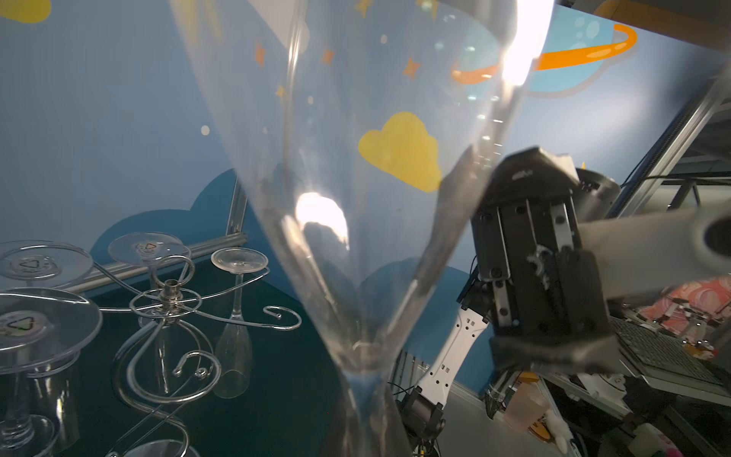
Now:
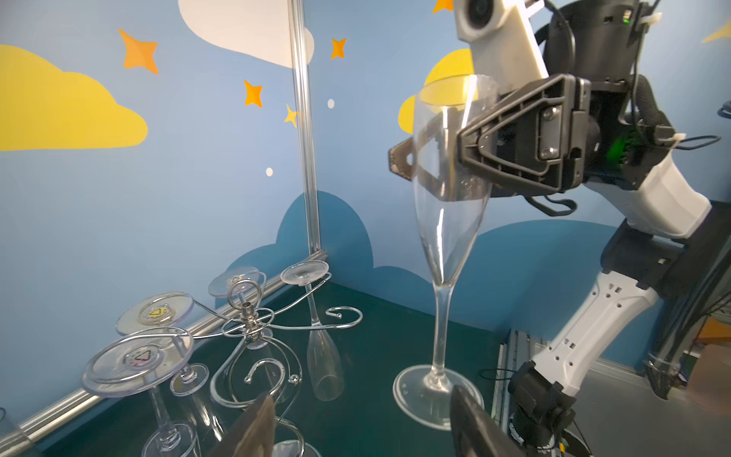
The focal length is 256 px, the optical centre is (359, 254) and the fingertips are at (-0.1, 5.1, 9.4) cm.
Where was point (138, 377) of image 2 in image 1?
[9, 351]
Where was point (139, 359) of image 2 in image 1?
[15, 327]
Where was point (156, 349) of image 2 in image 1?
[43, 317]
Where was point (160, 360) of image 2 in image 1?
[47, 333]
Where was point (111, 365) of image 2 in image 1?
out of view
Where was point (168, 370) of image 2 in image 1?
[58, 348]
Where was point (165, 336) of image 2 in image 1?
[57, 301]
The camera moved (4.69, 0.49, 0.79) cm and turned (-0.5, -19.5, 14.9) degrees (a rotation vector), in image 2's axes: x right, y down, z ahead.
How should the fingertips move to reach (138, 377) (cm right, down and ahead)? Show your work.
Same point in image 1: (9, 351)
Lens distortion: small
With the camera's turn undone = (9, 351) rotated by (0.5, 19.5, -14.9) degrees = (207, 376)
Disparity in x = 207 - 138 = 69 px
Pixels from centre = 207 - 359 = -152 px
Depth = (focal length * move right - pixels from centre * move ahead) / disparity = (256 * 4.69 - (-152) * 0.79) / 69 = (1200.64 - (-120.08)) / 69 = 1320.72 / 69 = 19.1 cm
Right of the camera: about -16.5 cm
Down from the camera: about 8.4 cm
From the fingertips = (right, down, depth) - fingertips = (-16.5, 8.4, 19.1) - (-0.1, 5.1, 9.4) = (-16.4, 3.3, 9.7) cm
Would the fingertips close on that exact spot? no
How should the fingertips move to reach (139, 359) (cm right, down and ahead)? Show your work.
Same point in image 1: (15, 327)
Lens distortion: small
With the camera's turn undone = (15, 327) rotated by (0.5, 19.5, -14.9) degrees = (206, 358)
Disparity in x = 206 - 139 = 67 px
Pixels from centre = 206 - 359 = -153 px
Depth = (focal length * move right - pixels from centre * move ahead) / disparity = (256 * 4.69 - (-153) * 0.79) / 67 = (1200.64 - (-120.87)) / 67 = 1321.51 / 67 = 19.7 cm
Right of the camera: about -17.0 cm
Down from the camera: about 7.4 cm
From the fingertips = (right, down, depth) - fingertips = (-17.0, 7.4, 19.7) - (-0.1, 5.1, 9.4) = (-16.9, 2.3, 10.3) cm
Would the fingertips close on that exact spot? no
